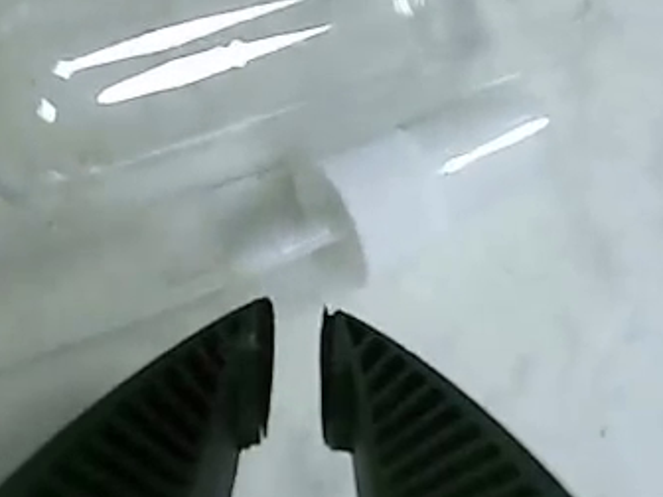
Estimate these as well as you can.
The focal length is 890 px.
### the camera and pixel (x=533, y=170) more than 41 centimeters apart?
no

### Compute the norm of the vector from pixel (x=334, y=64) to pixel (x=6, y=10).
5.8 centimeters

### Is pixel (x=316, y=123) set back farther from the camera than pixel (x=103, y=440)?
yes

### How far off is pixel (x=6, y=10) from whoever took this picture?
15.3 centimeters

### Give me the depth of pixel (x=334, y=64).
16.5 centimeters

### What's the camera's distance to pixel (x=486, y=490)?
9.8 centimeters

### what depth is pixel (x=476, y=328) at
16.1 centimeters

